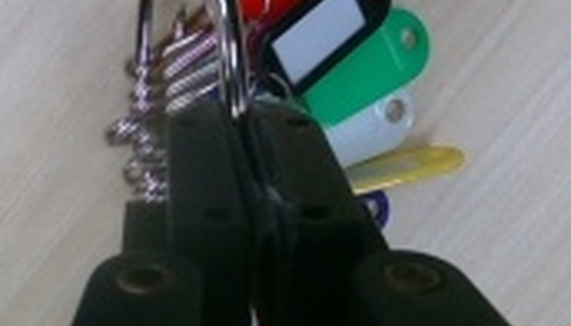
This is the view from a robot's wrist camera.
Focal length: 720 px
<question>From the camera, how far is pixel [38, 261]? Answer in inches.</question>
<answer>Close to 8.1 in.</answer>
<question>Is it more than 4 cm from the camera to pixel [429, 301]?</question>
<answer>Yes</answer>
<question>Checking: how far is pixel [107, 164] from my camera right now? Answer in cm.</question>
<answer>About 20.3 cm from the camera.</answer>
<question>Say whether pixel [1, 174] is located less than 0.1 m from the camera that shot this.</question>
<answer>No</answer>
